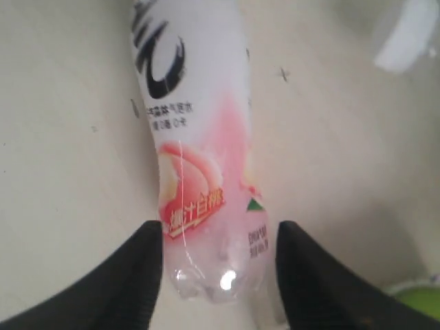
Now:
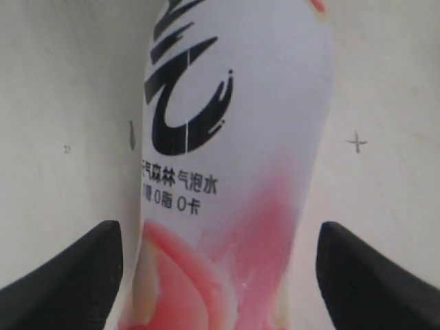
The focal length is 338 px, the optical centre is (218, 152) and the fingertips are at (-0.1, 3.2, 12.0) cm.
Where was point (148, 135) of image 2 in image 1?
[146, 91]
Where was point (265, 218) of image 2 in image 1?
[224, 119]
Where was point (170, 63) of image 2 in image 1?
[146, 44]
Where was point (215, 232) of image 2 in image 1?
[198, 133]
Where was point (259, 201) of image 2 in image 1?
[218, 110]
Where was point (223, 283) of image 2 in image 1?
[210, 160]
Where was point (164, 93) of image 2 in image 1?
[148, 63]
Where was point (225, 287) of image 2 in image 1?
[211, 162]
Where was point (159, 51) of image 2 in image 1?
[138, 38]
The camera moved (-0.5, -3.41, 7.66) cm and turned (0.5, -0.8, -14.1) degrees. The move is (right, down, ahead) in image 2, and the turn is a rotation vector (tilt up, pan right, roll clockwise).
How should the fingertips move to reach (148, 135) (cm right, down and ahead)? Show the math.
Same point in image 1: (146, 91)
Lens distortion: small
With the camera's turn undone = (146, 91) rotated by (-0.5, 0.8, 14.1) degrees = (168, 79)
Disparity in y = 79 − 135 = -56 px
Pixels from centre = 79 − 152 = -73 px
Depth = (focal length × move down − pixels from centre × move ahead) / disparity = (338 × (-3.41) − (-73) × 7.66) / (-56) = (-1152.58 − (-559.18)) / (-56) = -593.4 / (-56) = 10.6 cm
Right of the camera = (x − centre x) × depth / focal length = (148 − 218) × 10.6 / 338 = -2.2 cm
Down from the camera = (y − centre y) × depth / focal length = (135 − 152) × 10.6 / 338 = -0.5 cm
From the fingertips = (right, down, depth) − fingertips = (-2.2, -0.5, 10.6) − (-0.1, 3.2, 12.0) = (-2.1, -3.7, -1.4) cm
Between the fingers? no
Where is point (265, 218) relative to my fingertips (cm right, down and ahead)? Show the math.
Same point in image 1: (224, 119)
Lens distortion: small
With the camera's turn undone = (224, 119) rotated by (-0.5, 0.8, 14.1) degrees = (236, 125)
Disparity in y = 125 − 218 = -93 px
Pixels from centre = 125 − 152 = -27 px
Depth = (focal length × move down − pixels from centre × move ahead) / disparity = (338 × (-3.41) − (-27) × 7.66) / (-93) = (-1152.58 − (-206.82)) / (-93) = -945.76 / (-93) = 10.2 cm
Right of the camera = (x − centre x) × depth / focal length = (265 − 218) × 10.2 / 338 = 1.4 cm
Down from the camera = (y − centre y) × depth / focal length = (218 − 152) × 10.2 / 338 = 2.0 cm
From the fingertips = (right, down, depth) − fingertips = (1.4, 2.0, 10.2) − (-0.1, 3.2, 12.0) = (1.5, -1.2, -1.8) cm
Between the fingers? no
